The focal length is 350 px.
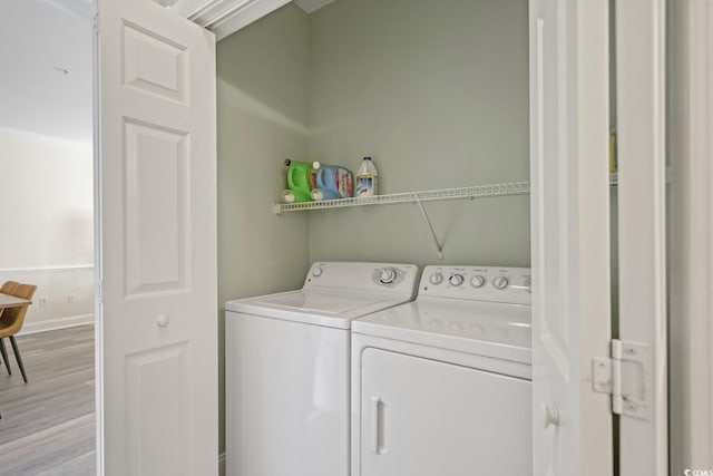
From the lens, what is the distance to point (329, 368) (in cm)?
138

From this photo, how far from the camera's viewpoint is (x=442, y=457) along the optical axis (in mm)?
1125

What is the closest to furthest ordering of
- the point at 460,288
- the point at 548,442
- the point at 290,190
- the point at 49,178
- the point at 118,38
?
1. the point at 548,442
2. the point at 118,38
3. the point at 460,288
4. the point at 290,190
5. the point at 49,178

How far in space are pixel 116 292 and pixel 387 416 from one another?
42.0 inches

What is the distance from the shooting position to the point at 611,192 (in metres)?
0.56

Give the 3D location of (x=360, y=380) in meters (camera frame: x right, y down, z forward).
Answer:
(0.01, 0.53, 1.30)

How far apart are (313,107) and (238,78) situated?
23.1 inches

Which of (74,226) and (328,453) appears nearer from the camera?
(328,453)

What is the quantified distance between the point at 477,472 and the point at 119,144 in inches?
64.1

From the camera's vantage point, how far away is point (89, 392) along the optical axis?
2.84m

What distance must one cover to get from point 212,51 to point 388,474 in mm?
1870

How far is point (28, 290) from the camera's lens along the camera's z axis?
3.32m

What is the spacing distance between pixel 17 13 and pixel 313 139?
2097 millimetres

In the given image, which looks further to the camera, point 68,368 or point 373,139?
point 68,368

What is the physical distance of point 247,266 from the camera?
195 cm

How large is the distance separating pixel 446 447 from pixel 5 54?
4.13 meters

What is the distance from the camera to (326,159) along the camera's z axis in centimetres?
231

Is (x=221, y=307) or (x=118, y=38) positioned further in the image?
(x=221, y=307)

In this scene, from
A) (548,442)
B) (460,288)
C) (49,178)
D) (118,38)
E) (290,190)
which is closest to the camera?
(548,442)

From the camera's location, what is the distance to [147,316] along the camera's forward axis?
1362 mm

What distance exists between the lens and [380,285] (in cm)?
189

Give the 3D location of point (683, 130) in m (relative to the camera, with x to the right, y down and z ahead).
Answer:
(0.46, -0.15, 0.49)

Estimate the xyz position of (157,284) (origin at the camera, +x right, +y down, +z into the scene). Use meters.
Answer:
(-0.79, 0.19, 1.39)
